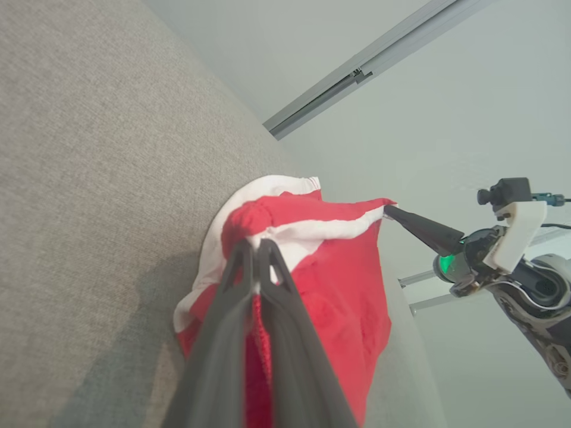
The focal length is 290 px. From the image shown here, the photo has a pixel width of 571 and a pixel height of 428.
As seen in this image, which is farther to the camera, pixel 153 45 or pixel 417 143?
pixel 417 143

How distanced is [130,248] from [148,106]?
0.108 meters

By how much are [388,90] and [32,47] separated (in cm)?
65.3

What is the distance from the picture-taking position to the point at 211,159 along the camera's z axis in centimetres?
22.8

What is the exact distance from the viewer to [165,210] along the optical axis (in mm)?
170

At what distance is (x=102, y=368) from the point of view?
111mm

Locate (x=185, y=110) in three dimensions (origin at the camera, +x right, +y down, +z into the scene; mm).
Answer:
(-79, -83, 229)

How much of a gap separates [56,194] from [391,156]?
0.754m

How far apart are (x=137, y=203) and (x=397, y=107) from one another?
0.671 m

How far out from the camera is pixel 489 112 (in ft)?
2.246

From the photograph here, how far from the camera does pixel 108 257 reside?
129 millimetres

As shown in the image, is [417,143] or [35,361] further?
[417,143]

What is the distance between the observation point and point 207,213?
201 mm

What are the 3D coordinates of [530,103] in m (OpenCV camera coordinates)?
(0.542, -0.246, 0.673)

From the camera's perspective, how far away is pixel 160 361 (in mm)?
131

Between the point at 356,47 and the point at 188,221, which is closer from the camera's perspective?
the point at 188,221

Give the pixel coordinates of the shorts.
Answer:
(344, 267)

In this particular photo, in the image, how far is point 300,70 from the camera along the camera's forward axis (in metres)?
0.592
